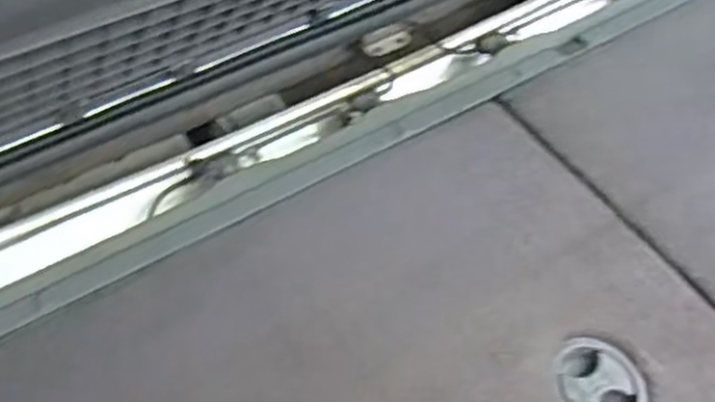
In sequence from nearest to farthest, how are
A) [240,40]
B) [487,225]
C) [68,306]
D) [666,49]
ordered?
[68,306], [487,225], [240,40], [666,49]

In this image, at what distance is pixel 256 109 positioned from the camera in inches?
29.38

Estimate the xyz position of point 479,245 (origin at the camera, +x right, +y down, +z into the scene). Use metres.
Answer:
(0.079, 0.028, 0.543)

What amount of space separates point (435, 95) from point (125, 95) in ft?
0.848

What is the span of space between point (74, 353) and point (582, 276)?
328mm

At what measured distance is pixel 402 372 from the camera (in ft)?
1.634

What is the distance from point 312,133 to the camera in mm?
672

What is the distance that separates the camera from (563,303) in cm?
52.6

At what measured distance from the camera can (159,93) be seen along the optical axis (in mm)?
623

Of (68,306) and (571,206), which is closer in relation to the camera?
(68,306)

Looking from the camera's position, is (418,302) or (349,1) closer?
(418,302)

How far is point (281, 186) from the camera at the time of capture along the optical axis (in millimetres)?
558

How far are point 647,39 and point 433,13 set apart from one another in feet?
0.670

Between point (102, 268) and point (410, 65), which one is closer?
point (102, 268)

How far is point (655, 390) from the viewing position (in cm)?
50.7

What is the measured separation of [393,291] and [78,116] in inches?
10.92

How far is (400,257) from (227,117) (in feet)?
0.936

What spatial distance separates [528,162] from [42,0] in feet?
1.378

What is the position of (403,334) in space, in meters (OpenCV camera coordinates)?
(0.026, 0.082, 0.505)

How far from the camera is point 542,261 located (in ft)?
1.778

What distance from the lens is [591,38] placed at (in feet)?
2.311

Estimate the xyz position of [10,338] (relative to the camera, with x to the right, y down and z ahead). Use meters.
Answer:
(-0.219, 0.087, 0.472)

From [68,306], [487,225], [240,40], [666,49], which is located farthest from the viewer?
[666,49]
